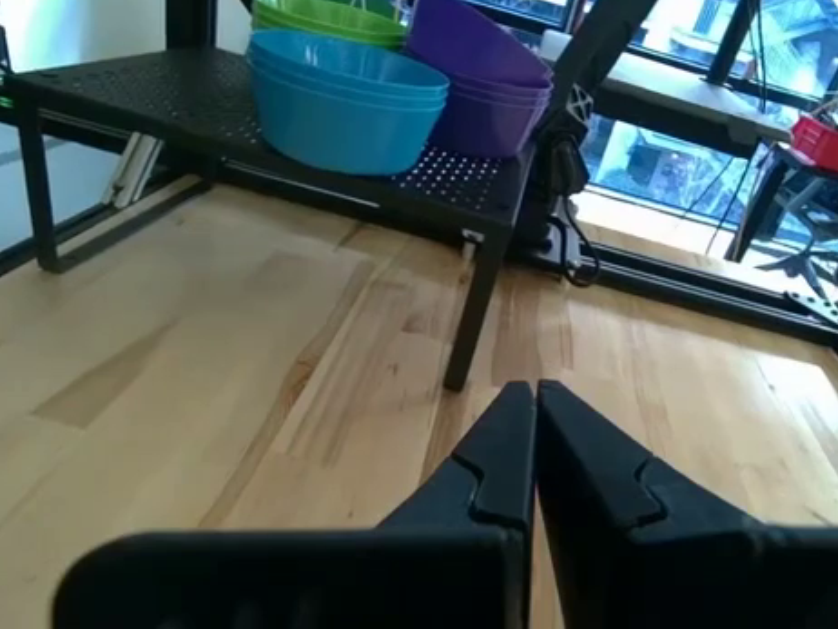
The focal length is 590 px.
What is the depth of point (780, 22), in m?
3.09
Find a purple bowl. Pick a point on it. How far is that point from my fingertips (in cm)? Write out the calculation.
Where the fingertips would meet: at (540, 404), depth: about 10.9 cm
Purple bowl: at (476, 42), depth: about 41.3 cm
Ahead = object depth - fingertip depth = 41.3 - 10.9 = 30.4 cm
Right of the fingertips: about -1.6 cm
Down from the fingertips: about -20.4 cm
Total distance = sqrt(ahead^2 + right^2 + down^2) = sqrt(30.4^2 + (-1.6)^2 + (-20.4)^2) = 36.6 cm
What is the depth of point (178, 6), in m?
0.53
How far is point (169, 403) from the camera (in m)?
0.34
